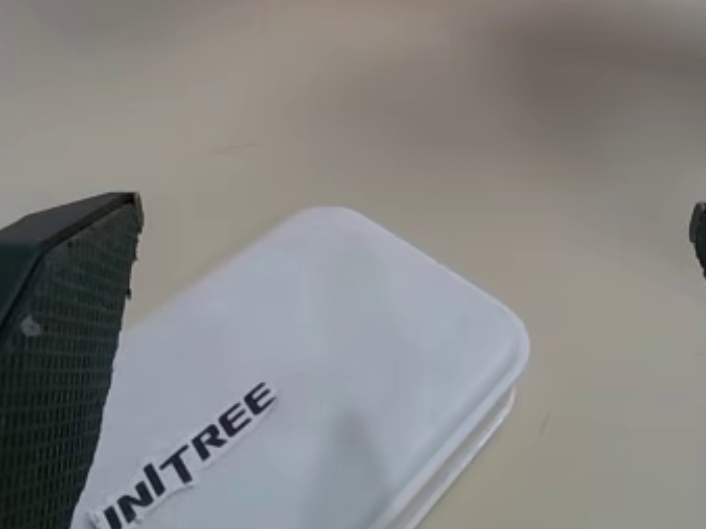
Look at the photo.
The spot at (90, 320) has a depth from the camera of 0.088m.
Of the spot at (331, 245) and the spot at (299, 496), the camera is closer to the spot at (299, 496).
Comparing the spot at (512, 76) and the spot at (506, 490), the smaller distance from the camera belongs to the spot at (506, 490).
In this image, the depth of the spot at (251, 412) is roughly 0.207m.
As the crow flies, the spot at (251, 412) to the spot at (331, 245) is 0.062m.
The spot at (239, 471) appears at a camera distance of 0.196m.
